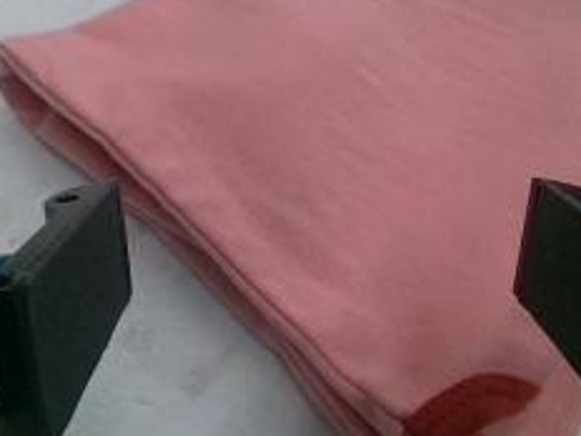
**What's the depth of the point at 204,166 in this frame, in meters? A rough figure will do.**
approximately 0.15 meters

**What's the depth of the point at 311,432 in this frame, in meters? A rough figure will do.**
approximately 0.12 meters

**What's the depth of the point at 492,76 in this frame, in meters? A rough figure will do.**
approximately 0.22 meters

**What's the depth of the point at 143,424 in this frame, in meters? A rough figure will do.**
approximately 0.12 meters

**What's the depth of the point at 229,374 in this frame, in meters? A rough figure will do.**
approximately 0.13 meters

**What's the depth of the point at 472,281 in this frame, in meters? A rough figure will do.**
approximately 0.16 meters

